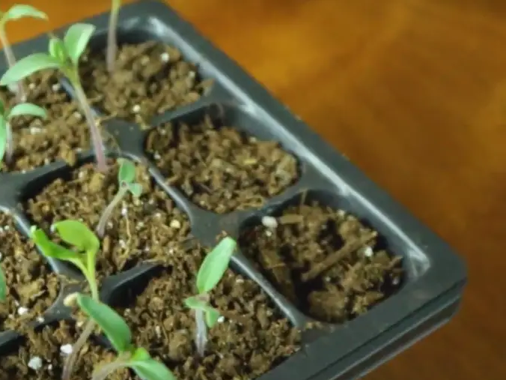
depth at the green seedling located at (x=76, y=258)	280 mm
